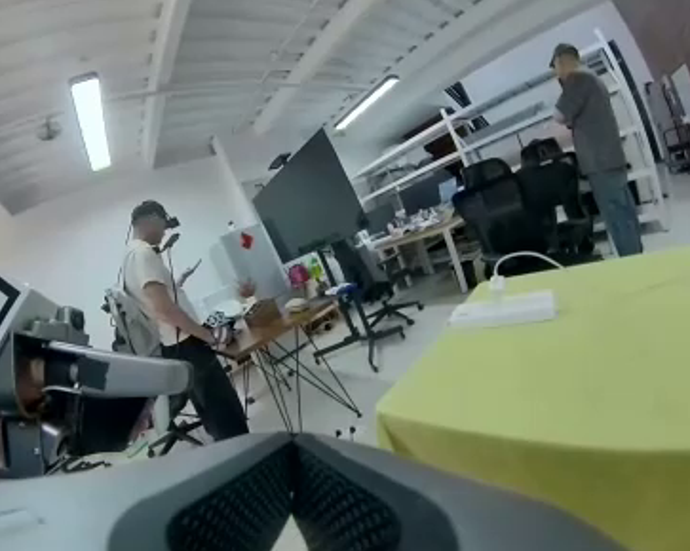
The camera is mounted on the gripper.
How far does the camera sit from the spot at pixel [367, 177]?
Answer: 494.7 centimeters
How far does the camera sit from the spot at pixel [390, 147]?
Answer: 537.7 centimeters
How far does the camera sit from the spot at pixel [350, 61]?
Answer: 297.6 centimeters
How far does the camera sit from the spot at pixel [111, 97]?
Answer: 156.1 centimeters
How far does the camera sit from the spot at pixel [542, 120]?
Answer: 266.4 centimeters
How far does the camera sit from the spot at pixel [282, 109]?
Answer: 315.8 centimeters
